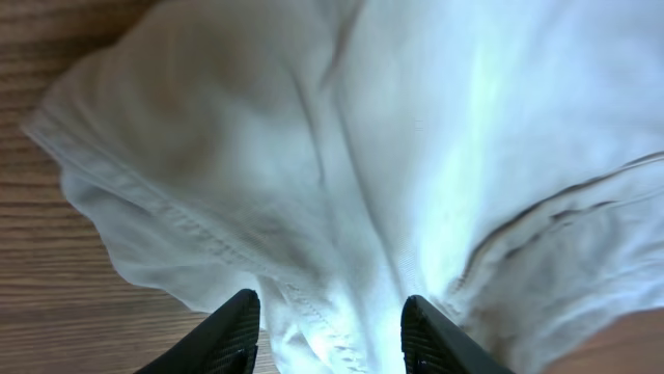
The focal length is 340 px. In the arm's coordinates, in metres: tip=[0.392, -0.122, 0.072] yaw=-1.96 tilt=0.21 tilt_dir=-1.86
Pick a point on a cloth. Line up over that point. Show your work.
Cloth: at (349, 155)
Spot straight below the gripper: (297, 191)
Gap right in the picture ≈ 0.022 m
Gap up in the picture ≈ 0.022 m
Picture right, in the arm's axes = (cos(yaw), sin(yaw)) = (cos(-1.96), sin(-1.96)) = (-0.379, -0.925)
Picture up, in the arm's axes = (-sin(yaw), cos(yaw)) = (0.925, -0.379)
Move = gap right * picture right + gap up * picture up = 0.022 * (-0.379, -0.925) + 0.022 * (0.925, -0.379) = (0.012, -0.029) m
New position = tip + move = (0.392, -0.122) + (0.012, -0.029) = (0.404, -0.151) m
Length of the move = sqrt(0.012^2 + (-0.029)^2) = 0.031 m
Already lined up (within 0.02 m)? 0.031 >= 0.02, so no
